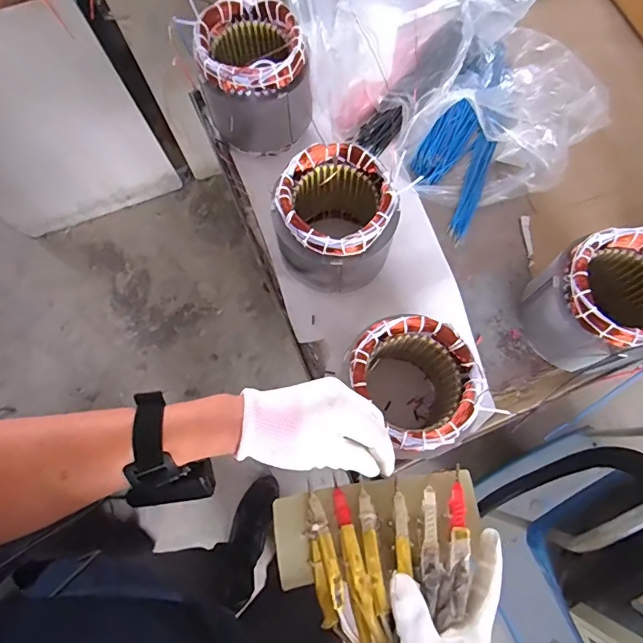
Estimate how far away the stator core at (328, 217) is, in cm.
59.6
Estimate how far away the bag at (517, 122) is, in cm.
68.7
